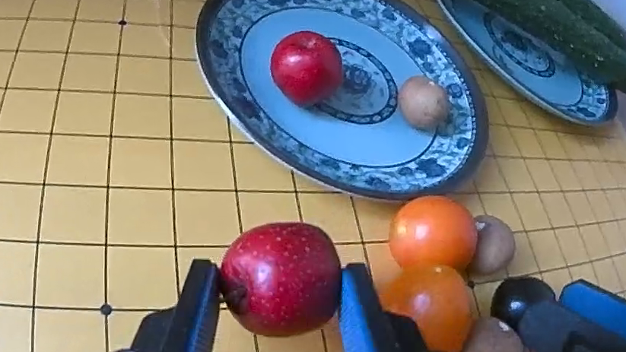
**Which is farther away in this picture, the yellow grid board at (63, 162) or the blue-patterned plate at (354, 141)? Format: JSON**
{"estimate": "blue-patterned plate"}

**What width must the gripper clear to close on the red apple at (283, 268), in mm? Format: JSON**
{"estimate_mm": 30}

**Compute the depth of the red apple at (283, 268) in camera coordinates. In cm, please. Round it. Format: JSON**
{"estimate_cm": 11}

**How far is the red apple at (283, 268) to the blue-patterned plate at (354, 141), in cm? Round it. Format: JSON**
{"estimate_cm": 10}

